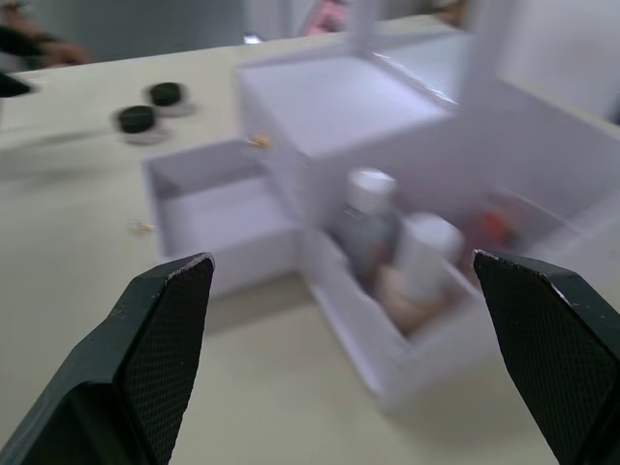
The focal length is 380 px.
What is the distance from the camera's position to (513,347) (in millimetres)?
84

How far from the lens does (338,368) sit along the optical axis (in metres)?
0.29

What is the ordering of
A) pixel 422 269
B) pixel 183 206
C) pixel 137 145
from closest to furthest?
1. pixel 422 269
2. pixel 183 206
3. pixel 137 145

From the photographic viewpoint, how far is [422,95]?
0.32 metres

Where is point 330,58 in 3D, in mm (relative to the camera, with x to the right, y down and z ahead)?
(20, -165, 365)

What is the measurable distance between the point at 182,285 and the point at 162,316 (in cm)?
1.2

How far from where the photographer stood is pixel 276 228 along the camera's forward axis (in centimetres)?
29.0

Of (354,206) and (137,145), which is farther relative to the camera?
(137,145)

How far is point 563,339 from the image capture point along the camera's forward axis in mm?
68

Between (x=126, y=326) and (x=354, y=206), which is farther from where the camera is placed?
(x=354, y=206)

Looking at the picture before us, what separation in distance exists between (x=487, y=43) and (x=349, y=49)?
16.6 centimetres

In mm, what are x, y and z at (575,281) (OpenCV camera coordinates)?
(51, 10, 73)

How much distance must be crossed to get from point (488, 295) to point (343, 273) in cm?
15.8

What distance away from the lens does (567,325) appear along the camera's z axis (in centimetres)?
6.7

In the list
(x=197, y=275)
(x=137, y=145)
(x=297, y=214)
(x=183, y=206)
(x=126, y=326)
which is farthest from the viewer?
(x=137, y=145)

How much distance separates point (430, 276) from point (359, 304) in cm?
5.3

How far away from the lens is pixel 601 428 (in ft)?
0.20

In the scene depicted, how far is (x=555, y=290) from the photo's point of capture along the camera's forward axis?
7.1 centimetres

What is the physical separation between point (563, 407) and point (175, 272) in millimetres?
77

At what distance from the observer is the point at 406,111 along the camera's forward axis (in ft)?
0.96

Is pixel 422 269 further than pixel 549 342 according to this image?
Yes

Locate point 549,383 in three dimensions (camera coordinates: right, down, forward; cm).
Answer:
(4.5, 2.9, 7.1)

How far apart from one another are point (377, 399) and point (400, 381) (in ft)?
0.16
